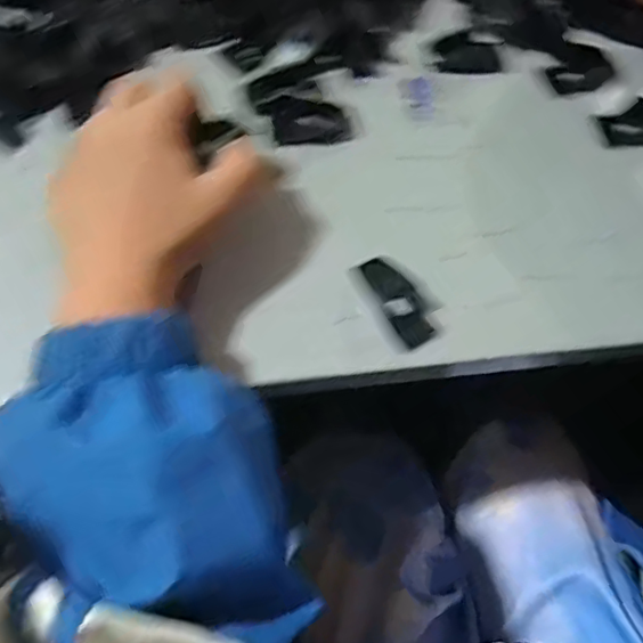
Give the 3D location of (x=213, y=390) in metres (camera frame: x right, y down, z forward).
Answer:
(-0.036, 0.023, 0.222)

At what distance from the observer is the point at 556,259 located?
0.985ft

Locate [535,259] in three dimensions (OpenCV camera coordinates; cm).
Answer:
(9.7, -2.8, 29.9)

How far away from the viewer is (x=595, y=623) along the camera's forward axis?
0.36m

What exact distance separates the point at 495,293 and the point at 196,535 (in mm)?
168

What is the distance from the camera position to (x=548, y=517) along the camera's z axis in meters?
0.40

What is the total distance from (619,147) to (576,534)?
0.22 meters

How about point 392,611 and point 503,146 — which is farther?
point 392,611

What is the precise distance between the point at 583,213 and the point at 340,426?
0.688ft

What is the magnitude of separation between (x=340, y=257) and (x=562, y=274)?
10.1cm

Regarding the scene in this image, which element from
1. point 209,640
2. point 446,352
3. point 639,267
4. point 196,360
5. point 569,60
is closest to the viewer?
point 209,640

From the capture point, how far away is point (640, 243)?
0.30 meters

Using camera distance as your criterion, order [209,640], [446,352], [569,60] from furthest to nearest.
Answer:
[569,60] > [446,352] > [209,640]

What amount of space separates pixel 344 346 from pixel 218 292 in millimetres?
57

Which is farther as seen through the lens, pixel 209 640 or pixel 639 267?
pixel 639 267

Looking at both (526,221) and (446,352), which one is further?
(526,221)

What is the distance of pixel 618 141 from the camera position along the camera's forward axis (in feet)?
1.06

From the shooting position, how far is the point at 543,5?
0.34m

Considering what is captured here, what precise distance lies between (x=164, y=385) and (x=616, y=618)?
291mm

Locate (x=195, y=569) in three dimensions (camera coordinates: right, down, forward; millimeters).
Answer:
(-35, 69, 186)

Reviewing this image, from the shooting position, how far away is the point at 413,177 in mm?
305

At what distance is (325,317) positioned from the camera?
278 millimetres

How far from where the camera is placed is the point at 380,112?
1.070 feet
